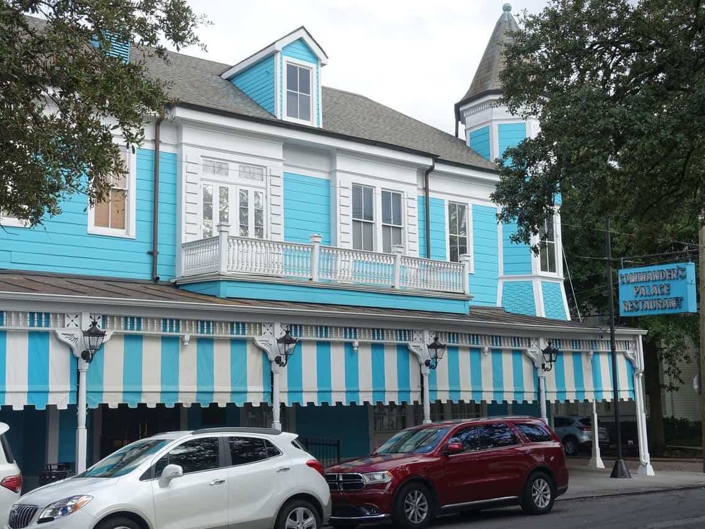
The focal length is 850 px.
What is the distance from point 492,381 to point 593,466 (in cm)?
847

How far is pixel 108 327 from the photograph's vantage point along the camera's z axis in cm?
1416

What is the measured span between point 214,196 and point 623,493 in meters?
11.4

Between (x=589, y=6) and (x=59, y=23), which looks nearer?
(x=59, y=23)

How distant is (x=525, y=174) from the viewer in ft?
53.3

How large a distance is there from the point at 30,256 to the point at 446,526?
32.5ft

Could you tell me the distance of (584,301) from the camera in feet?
115

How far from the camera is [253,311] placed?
51.1 ft

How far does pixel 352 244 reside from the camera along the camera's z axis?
22129 mm

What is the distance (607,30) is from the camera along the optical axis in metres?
15.2

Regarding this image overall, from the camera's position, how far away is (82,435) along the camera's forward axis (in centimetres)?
1350

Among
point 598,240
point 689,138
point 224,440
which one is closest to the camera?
point 224,440

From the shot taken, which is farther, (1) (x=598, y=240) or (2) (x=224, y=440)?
(1) (x=598, y=240)

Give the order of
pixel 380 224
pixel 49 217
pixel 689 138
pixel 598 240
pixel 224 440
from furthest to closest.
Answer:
1. pixel 598 240
2. pixel 380 224
3. pixel 49 217
4. pixel 689 138
5. pixel 224 440

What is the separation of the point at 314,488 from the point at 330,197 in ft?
39.7

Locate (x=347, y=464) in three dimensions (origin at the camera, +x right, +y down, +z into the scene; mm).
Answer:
(-78, 3161, 13379)

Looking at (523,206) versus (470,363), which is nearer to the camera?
(523,206)

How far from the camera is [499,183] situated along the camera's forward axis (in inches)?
650

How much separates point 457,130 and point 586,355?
34.9 feet

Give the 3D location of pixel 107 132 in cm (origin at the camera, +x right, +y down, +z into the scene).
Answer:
(-359, -194, 1250)

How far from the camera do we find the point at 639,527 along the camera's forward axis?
12.4 m

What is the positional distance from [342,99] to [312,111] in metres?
4.25

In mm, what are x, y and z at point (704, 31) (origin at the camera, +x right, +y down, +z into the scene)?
(5870, -3886, 14022)
